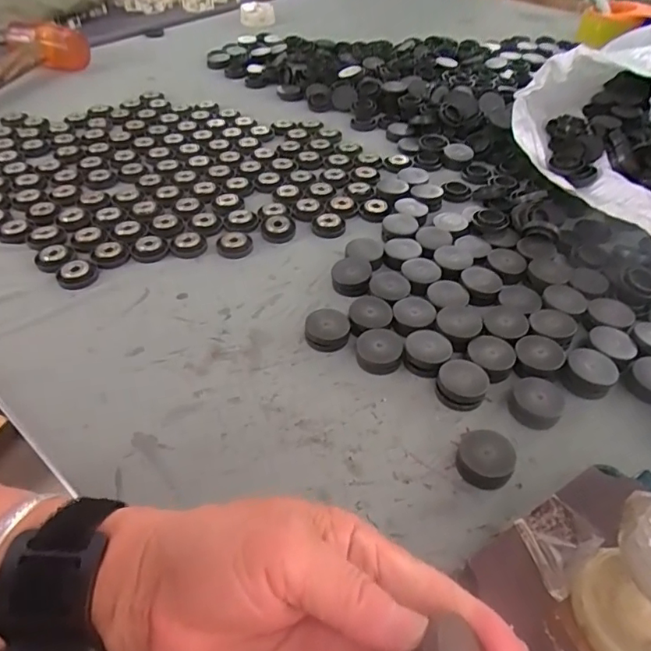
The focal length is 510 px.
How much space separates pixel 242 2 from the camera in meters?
0.991

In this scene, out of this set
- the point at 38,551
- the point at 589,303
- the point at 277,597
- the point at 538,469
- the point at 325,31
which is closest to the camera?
the point at 277,597

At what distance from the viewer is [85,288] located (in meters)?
0.425

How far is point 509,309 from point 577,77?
28.5 cm

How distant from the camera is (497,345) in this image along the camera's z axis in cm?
36.4

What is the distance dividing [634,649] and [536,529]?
0.194ft

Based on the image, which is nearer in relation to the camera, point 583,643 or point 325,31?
point 583,643

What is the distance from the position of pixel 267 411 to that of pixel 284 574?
0.176m

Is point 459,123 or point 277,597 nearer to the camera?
point 277,597

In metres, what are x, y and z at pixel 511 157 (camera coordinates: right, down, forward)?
(0.212, -0.192, 0.581)

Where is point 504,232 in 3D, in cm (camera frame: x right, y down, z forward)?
(16.5, -8.6, 47.0)

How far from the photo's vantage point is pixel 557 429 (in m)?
0.324

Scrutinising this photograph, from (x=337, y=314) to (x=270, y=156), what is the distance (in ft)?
0.920

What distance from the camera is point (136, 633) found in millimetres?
185

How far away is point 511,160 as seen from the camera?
1.894 ft

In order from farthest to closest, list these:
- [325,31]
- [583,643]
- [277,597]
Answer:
1. [325,31]
2. [583,643]
3. [277,597]

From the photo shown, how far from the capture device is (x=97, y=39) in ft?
2.980

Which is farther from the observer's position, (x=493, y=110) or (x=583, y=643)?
(x=493, y=110)

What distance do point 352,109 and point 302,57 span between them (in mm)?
170

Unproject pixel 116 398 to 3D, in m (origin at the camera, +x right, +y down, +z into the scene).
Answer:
(-0.144, 0.050, 0.349)

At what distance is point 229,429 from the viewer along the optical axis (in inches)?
12.85

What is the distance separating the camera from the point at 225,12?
1.027m

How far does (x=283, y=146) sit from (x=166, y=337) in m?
0.321
